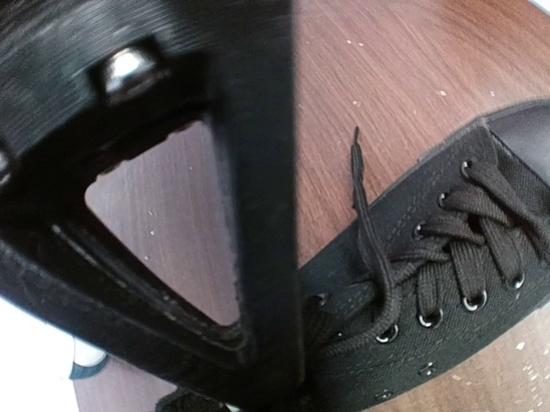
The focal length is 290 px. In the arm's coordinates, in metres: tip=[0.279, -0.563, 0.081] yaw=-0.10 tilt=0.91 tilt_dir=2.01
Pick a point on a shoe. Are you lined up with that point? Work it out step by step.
Shoe: pixel (438, 268)
Spot straight below the gripper: (350, 343)
Gap right in the image ≈ 0.052 m
Gap up in the image ≈ 0.031 m
Image right, in the arm's axes = (cos(yaw), sin(yaw)) = (cos(-0.10), sin(-0.10)) = (0.995, -0.100)
Image up, in the arm's axes = (-sin(yaw), cos(yaw)) = (0.100, 0.995)
Move = gap right · image right + gap up · image up = 0.052 · (0.995, -0.100) + 0.031 · (0.100, 0.995) = (0.055, 0.026) m
New position = tip + move = (0.279, -0.563) + (0.055, 0.026) = (0.334, -0.537) m
Distance to move = √(0.055² + 0.026²) = 0.061 m
Lined up (within 0.02 m)? 0.061 ≥ 0.02, so no
